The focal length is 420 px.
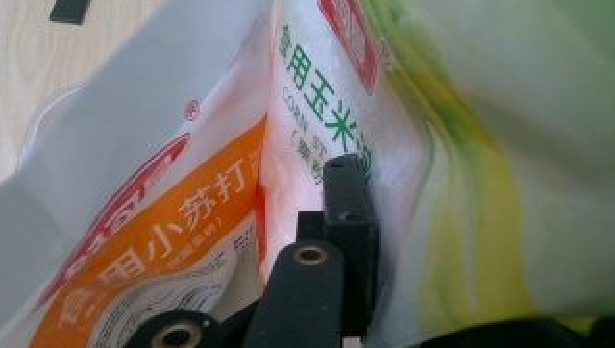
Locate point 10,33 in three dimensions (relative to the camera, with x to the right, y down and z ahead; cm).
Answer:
(-21.2, -10.1, 30.0)

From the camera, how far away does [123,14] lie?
32.2 centimetres

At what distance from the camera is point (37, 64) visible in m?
0.293

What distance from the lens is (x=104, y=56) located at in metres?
0.304

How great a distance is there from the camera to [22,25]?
0.995ft

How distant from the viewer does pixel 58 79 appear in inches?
11.42

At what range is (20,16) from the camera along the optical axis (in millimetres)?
306

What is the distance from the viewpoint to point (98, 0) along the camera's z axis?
32.4 cm

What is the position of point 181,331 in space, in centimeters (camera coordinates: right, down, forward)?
(-1.7, 2.2, 5.9)

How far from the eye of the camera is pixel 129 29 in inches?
12.46

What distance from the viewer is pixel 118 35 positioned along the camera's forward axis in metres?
0.313
